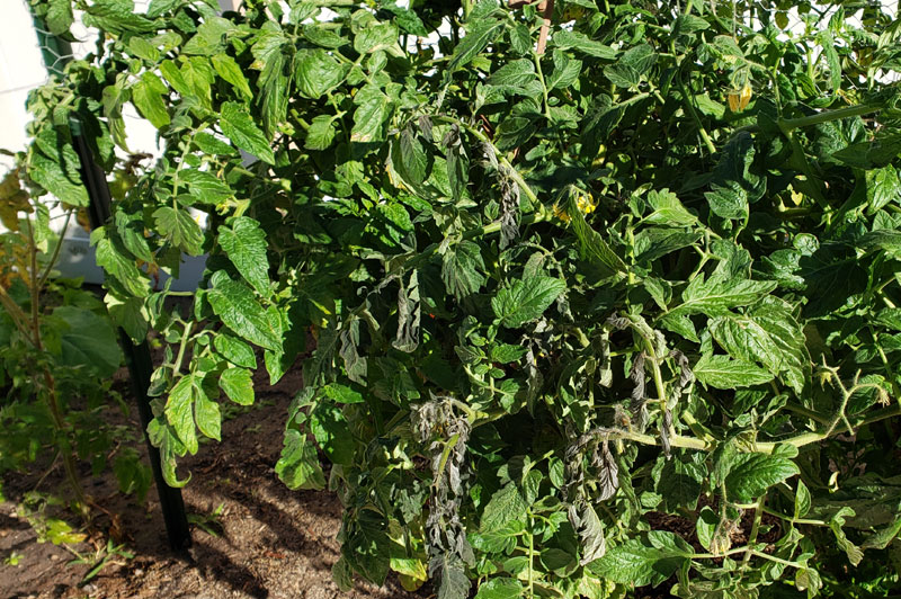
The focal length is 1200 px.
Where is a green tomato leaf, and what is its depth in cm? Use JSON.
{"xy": [643, 560], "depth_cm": 128.7}
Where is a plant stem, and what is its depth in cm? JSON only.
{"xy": [52, 381], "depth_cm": 204.1}
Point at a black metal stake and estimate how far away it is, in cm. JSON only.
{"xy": [132, 352], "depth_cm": 188.4}
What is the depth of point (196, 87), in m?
1.384
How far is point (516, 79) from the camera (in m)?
1.334
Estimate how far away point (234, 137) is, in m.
1.365
